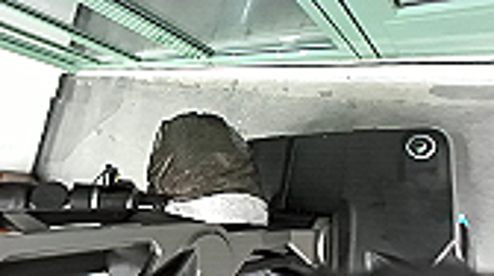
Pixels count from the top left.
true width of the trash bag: 24.1 cm.
